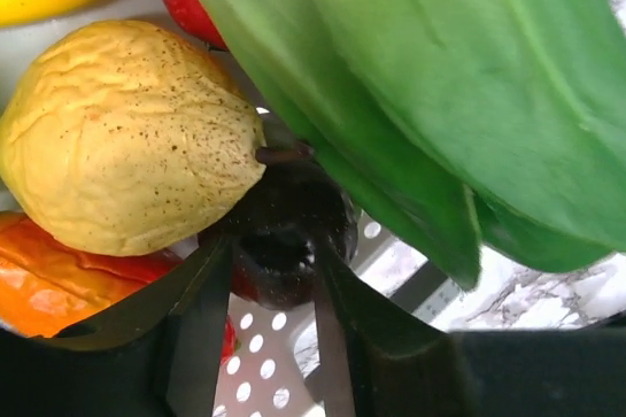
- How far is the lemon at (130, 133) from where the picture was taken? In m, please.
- roughly 0.111 m
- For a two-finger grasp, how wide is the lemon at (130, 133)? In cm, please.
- roughly 6.7 cm
